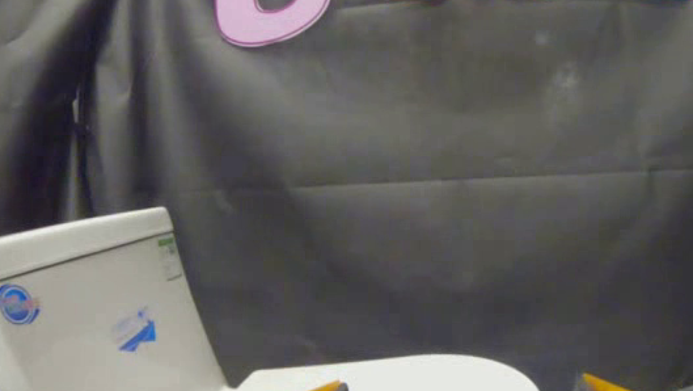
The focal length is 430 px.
Give me the depth of point 164,196. Around 88.9 cm
How far does point 579,289 lie from the point of view of this shot? Around 66.8 cm
How far off is point 497,183 from whoever took this picture? Around 70.1 cm
What's the straight distance from point 612,268 over to point 497,183? Around 28.0 cm
